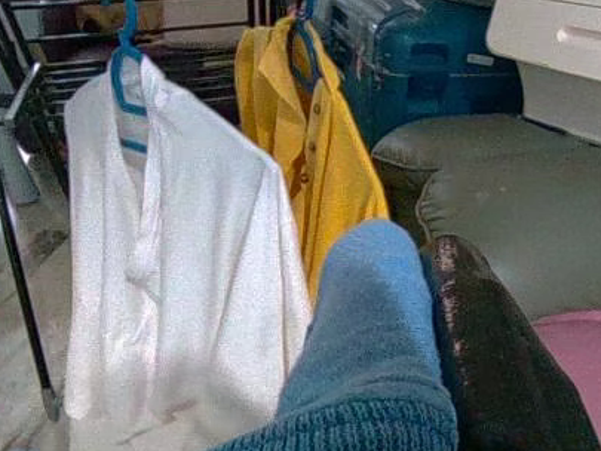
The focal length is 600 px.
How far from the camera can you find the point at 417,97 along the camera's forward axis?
1032mm

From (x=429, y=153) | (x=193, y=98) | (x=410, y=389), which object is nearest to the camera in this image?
(x=410, y=389)

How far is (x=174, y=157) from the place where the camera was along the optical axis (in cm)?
65.6

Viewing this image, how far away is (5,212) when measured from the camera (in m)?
1.206

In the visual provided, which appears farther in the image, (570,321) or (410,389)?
(570,321)

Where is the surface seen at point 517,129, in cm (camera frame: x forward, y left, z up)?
(92.6, -34.8, 15.3)

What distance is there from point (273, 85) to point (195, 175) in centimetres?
14.1

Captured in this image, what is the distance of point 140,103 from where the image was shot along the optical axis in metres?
0.672

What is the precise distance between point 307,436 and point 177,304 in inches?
26.37

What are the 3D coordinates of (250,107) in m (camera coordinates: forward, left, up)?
(0.742, 0.059, 0.144)

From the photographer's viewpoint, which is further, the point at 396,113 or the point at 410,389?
the point at 396,113

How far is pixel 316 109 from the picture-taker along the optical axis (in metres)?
0.680

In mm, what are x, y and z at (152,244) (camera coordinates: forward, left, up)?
(708, 168, -22)

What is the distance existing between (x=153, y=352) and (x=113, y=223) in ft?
0.562

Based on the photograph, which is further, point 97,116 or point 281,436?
point 97,116

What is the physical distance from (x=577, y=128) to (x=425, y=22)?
1.038 ft

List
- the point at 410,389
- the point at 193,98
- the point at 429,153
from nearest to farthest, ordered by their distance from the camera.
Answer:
the point at 410,389 < the point at 193,98 < the point at 429,153

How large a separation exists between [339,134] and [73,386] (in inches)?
19.67

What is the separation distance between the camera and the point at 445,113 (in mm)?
1051

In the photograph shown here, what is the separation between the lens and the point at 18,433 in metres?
1.222

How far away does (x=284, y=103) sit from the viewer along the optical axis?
70.0 centimetres

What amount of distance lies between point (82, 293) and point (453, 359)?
2.529 feet

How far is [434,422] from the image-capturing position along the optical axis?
2.35 inches
